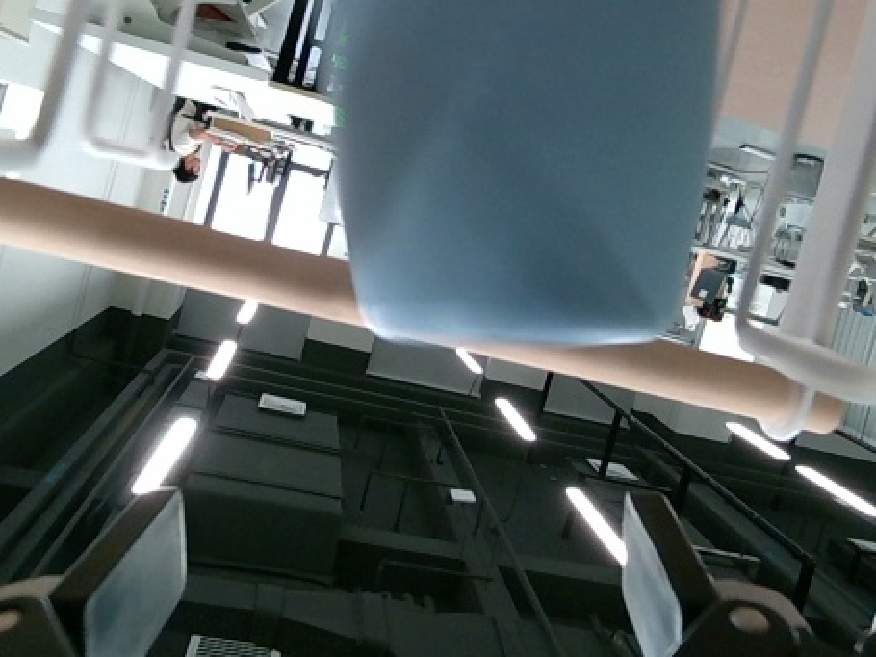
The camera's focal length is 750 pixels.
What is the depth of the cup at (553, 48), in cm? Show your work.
True span ≈ 5.6 cm
Endpoints: (335, 48), (715, 48)
Span in the image = 715 − 335 = 380 px
Depth = focal length × true span / span in the image = 750 × 5.6 / 380 = 11.1 cm
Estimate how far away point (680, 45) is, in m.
0.106
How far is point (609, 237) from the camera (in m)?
0.111
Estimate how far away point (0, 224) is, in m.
0.150
